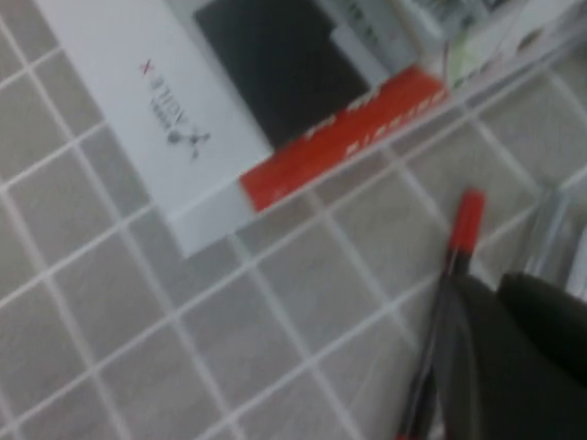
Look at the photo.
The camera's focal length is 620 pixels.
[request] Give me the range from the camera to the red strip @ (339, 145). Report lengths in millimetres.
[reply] 270 millimetres
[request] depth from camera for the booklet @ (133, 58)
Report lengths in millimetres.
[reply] 291 millimetres
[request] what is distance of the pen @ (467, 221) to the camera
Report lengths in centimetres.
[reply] 26.8 centimetres
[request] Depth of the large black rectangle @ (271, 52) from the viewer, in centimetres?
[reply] 28.2 centimetres
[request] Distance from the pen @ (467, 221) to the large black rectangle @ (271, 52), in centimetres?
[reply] 11.3 centimetres
